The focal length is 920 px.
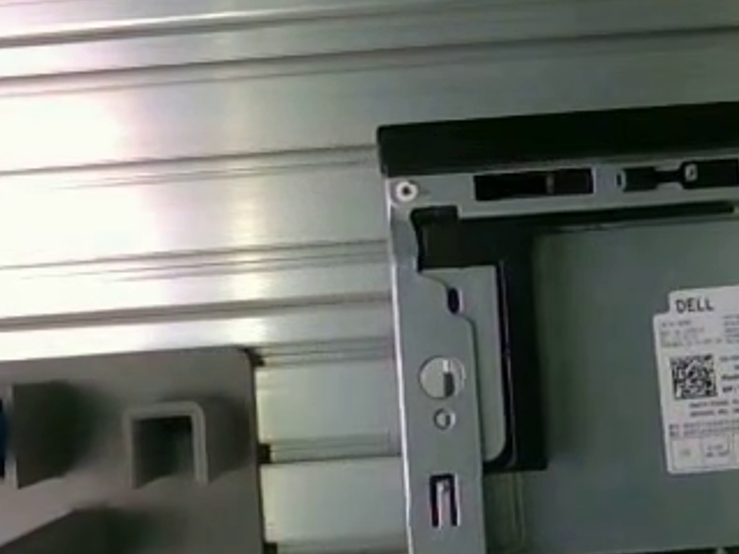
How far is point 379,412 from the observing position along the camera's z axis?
37.1 centimetres

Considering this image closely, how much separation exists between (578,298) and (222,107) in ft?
0.71

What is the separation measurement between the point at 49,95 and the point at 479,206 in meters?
0.25

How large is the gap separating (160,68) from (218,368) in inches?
5.02

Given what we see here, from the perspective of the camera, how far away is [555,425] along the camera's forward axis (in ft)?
0.69

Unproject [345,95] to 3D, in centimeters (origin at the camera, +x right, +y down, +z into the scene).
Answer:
(-0.9, -7.5, 38.0)

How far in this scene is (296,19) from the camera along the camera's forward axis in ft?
1.26

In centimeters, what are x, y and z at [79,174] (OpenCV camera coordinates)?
(-11.9, -4.3, 38.6)

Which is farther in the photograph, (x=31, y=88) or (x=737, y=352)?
(x=31, y=88)

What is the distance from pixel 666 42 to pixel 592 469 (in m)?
0.23

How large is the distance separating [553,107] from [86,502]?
24.8 centimetres

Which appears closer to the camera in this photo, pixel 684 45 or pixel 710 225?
pixel 710 225

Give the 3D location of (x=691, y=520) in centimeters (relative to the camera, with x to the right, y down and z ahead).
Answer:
(7.5, 5.7, 20.7)

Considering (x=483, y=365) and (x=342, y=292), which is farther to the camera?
(x=342, y=292)

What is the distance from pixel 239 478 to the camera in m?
0.37

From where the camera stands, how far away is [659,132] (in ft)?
0.66

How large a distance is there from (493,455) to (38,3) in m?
0.30

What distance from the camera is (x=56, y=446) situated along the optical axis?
36.7cm

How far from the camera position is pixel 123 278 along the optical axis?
38.3 centimetres

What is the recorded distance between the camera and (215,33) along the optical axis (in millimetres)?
386

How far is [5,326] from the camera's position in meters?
0.39
